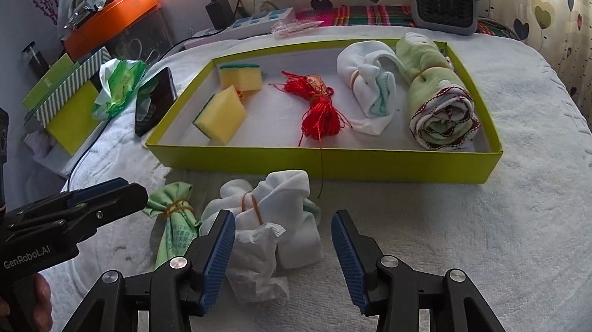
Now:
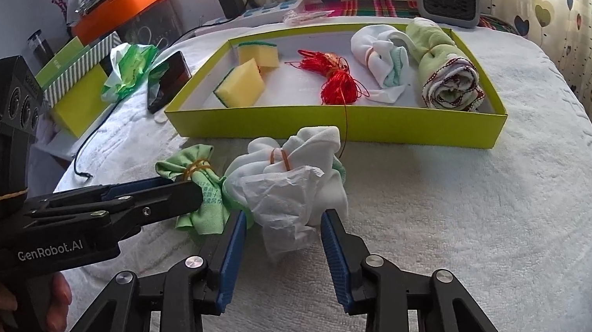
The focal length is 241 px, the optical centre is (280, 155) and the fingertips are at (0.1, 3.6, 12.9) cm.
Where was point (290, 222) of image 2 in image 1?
[251, 278]
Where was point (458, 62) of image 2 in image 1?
[451, 92]
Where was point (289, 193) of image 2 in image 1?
[251, 249]
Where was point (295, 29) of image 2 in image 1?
[280, 47]
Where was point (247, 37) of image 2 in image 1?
[231, 56]
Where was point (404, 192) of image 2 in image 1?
[383, 236]
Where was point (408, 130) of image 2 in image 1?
[391, 169]
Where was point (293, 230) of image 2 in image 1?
[254, 285]
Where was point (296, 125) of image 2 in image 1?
[270, 165]
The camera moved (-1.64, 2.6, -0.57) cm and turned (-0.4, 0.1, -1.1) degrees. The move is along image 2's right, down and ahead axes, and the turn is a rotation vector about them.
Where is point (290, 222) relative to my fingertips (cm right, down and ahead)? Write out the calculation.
Same point in image 1: (251, 278)
Lens distortion: too large to triangulate
Estimated depth ≈ 11.0 cm
Right of the camera ≈ 0.4 cm
Down from the camera ≈ 3.2 cm
From the fingertips = (right, down, depth) − fingertips = (0.4, 3.2, 11.0) − (0.1, 3.6, 12.9) = (0.3, -0.4, -1.9) cm
Would closing now pinch that exact spot? yes
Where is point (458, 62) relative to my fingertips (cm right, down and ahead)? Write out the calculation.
Same point in image 1: (451, 92)
Lens distortion: too large to triangulate
Estimated depth ≈ 12.2 cm
Right of the camera ≈ 12.2 cm
Down from the camera ≈ -6.4 cm
From the fingertips = (right, down, depth) − fingertips = (12.2, -6.4, 12.2) − (0.1, 3.6, 12.9) = (12.1, -10.0, -0.7) cm
Would closing now pinch that exact spot? no
